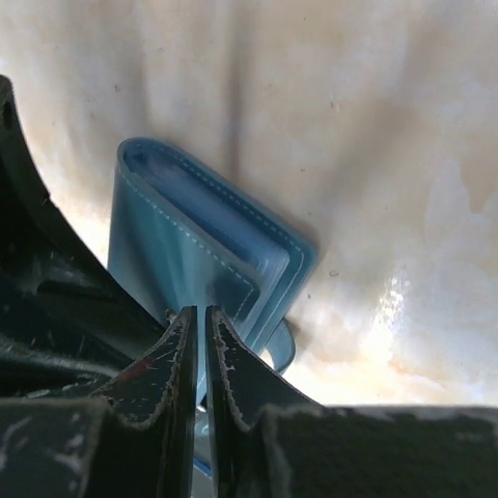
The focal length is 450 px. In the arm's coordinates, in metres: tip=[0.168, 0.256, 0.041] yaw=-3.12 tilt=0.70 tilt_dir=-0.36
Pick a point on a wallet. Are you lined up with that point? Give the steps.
Wallet: pixel (205, 251)
Going straight down, the gripper lands at: (256, 266)
Offset right in the picture: about -0.006 m
Offset up in the picture: about 0.018 m
Picture right, in the arm's axes = (cos(yaw), sin(yaw)) = (cos(-3.12), sin(-3.12)) = (-1.000, -0.022)
Picture up, in the arm's axes = (-sin(yaw), cos(yaw)) = (0.022, -1.000)
Move = offset right * picture right + offset up * picture up = -0.006 * (-1.000, -0.022) + 0.018 * (0.022, -1.000) = (0.006, -0.018) m
New position = tip + move = (0.168, 0.256) + (0.006, -0.018) = (0.174, 0.238) m
Length of the move = sqrt(0.006^2 + (-0.018)^2) = 0.019 m
Lined up (within 0.02 m)? 0.019 < 0.02, so yes
